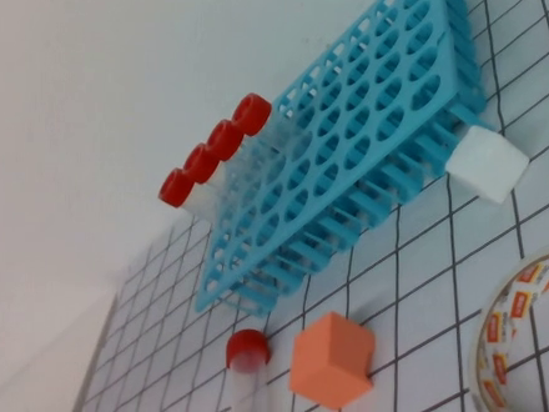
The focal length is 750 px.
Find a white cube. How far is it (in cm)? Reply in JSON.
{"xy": [485, 161], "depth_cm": 39.9}
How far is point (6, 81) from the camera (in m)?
0.740
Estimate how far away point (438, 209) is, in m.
0.447
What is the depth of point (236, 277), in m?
0.525
